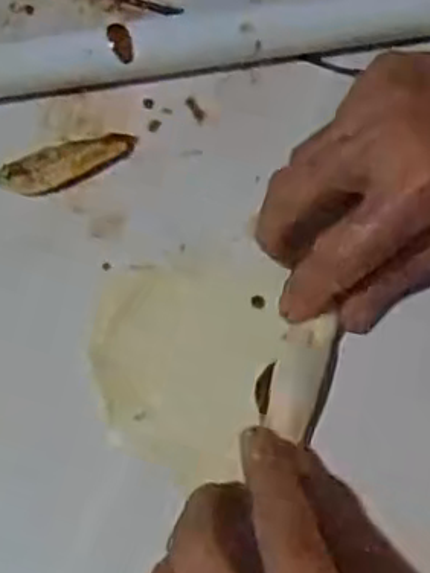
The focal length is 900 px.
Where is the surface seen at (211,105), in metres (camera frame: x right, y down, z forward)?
(-0.002, -0.083, 0.407)

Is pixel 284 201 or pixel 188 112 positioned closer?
pixel 284 201

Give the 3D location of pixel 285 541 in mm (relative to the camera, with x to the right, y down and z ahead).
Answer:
(23, 80, 307)

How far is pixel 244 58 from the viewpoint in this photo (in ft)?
1.29

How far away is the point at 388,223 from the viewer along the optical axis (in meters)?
0.33

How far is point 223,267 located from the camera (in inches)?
15.14

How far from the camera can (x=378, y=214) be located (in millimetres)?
329

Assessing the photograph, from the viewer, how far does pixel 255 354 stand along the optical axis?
0.37 metres

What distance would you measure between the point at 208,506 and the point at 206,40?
0.20 meters

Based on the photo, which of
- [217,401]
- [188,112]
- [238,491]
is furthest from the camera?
[188,112]

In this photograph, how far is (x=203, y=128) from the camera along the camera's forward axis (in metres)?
0.41

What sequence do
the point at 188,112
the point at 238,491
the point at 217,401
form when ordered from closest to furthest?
1. the point at 238,491
2. the point at 217,401
3. the point at 188,112

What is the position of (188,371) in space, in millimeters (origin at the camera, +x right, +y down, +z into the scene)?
(-11, 33, 372)

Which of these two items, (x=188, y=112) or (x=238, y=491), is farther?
(x=188, y=112)

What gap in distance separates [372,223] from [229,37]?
11.9cm

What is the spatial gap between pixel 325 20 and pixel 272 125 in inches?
2.08

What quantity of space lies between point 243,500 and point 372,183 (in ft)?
0.39

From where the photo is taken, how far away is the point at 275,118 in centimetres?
40.5

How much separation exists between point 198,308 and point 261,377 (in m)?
0.04

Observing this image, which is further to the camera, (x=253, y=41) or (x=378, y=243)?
(x=253, y=41)

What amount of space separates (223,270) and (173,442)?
0.238 feet

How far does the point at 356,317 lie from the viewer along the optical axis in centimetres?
36.6

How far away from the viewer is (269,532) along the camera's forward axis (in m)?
0.31
